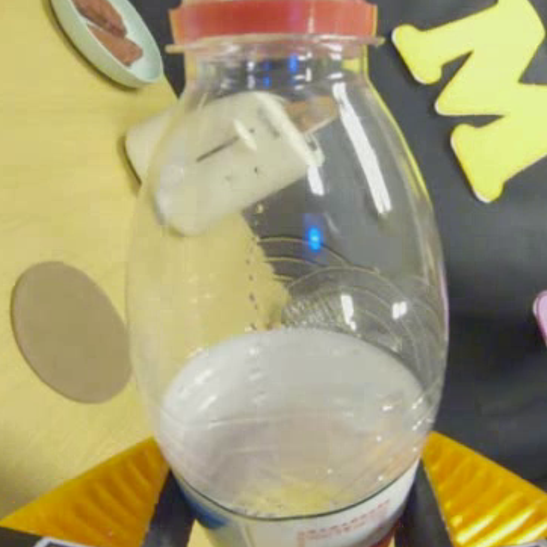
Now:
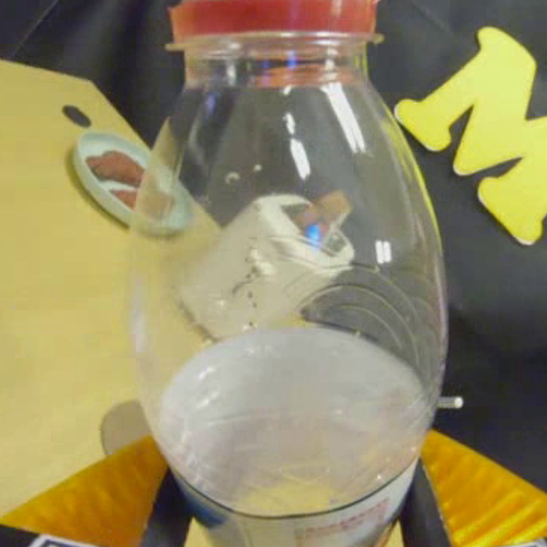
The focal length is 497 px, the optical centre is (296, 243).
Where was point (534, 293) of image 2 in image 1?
[478, 254]
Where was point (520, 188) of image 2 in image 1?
[493, 144]
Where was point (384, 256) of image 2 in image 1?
moved
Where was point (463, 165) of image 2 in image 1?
[445, 105]
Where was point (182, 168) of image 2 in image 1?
moved
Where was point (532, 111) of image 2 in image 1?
[527, 76]
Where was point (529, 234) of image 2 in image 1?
[489, 193]
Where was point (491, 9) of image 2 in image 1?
out of view
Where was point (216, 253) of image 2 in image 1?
moved
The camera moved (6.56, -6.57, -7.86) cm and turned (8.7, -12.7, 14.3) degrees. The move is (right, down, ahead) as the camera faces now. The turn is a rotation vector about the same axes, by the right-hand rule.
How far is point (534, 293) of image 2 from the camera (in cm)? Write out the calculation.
Match in image 1: (478, 254)
Lens distortion: too large to triangulate
Depth by eye: about 78.8 cm
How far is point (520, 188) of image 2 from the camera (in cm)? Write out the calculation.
Match in image 1: (493, 144)
Lens distortion: too large to triangulate
Depth by eye: about 80.3 cm
